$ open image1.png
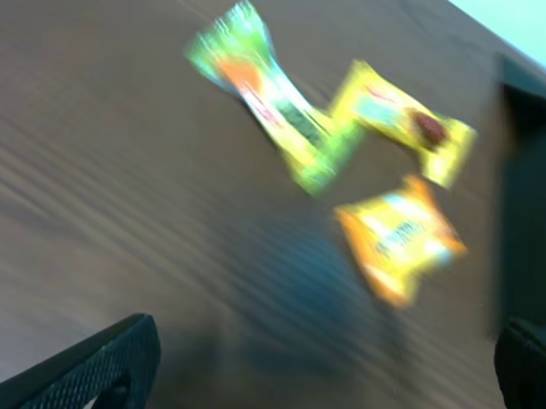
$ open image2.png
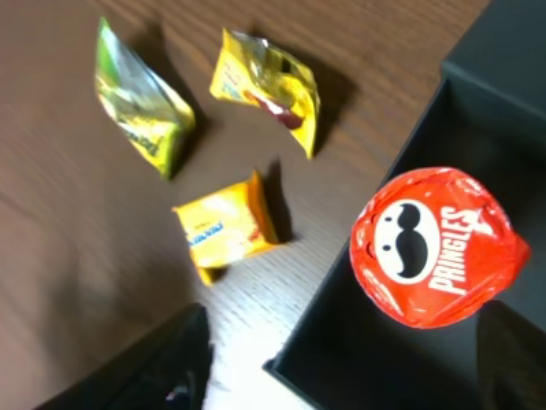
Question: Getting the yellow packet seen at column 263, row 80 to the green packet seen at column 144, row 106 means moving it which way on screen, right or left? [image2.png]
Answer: left

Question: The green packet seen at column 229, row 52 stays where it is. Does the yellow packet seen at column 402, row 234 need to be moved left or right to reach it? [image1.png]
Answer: left

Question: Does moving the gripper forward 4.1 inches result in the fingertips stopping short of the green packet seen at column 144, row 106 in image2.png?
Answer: Yes.

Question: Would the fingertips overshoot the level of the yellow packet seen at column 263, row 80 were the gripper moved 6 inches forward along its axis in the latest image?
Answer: No.

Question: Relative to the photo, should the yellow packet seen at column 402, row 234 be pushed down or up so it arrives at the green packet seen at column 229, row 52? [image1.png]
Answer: up

